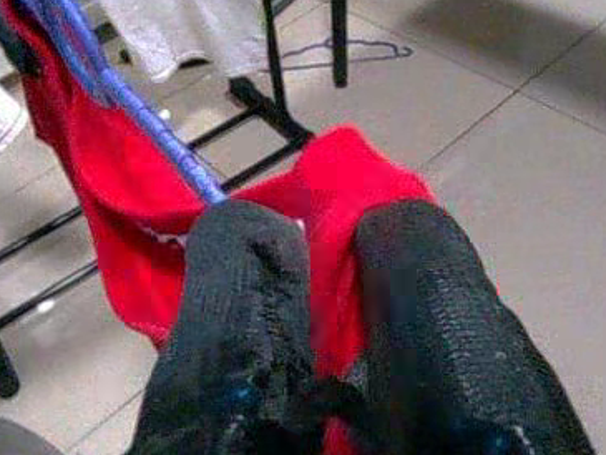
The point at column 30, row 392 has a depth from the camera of 100.7 centimetres.
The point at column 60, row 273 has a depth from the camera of 114.6 centimetres.
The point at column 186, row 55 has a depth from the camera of 107.3 centimetres.
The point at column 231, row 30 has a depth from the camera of 102.4 centimetres.
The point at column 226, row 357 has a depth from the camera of 6.4 centimetres.
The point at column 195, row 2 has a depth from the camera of 98.5 centimetres.
